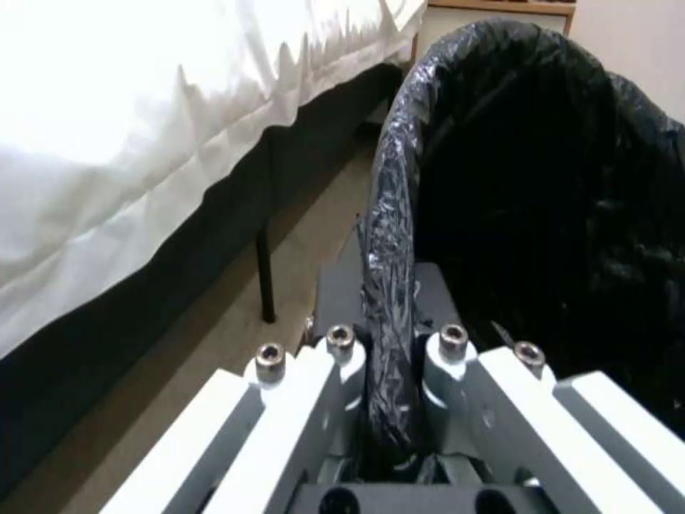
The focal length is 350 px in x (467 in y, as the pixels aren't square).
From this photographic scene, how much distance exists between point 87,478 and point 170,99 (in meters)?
0.474

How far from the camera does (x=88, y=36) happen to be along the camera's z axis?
23.2cm

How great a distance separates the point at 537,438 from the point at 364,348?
4.3 cm

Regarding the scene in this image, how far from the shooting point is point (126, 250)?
0.283 metres

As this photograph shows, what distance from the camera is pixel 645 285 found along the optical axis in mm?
191

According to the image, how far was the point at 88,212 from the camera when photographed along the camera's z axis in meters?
0.248

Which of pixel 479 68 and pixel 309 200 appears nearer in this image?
pixel 479 68

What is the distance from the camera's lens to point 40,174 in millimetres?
214

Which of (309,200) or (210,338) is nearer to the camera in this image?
(210,338)

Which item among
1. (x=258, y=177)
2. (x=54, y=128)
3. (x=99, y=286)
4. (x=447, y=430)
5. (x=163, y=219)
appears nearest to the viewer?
(x=447, y=430)

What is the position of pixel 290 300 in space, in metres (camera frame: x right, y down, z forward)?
(-0.114, 0.076, 0.789)

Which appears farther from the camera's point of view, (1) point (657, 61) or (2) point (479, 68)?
(1) point (657, 61)

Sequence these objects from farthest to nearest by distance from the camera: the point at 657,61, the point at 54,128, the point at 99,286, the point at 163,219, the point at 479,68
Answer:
1. the point at 657,61
2. the point at 163,219
3. the point at 99,286
4. the point at 54,128
5. the point at 479,68

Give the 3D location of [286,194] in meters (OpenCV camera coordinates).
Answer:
(-0.105, -0.089, 0.674)

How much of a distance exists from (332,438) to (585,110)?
0.573 feet

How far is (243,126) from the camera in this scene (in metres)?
0.410

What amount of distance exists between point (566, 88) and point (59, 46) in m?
0.293

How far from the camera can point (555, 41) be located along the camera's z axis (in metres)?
0.157

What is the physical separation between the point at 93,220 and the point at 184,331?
0.502 m

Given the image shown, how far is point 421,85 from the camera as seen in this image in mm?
135

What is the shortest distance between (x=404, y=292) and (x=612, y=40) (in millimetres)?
1466

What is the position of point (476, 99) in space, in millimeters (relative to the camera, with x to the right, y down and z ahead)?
(63, -54, 161)

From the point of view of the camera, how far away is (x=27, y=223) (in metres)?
0.215
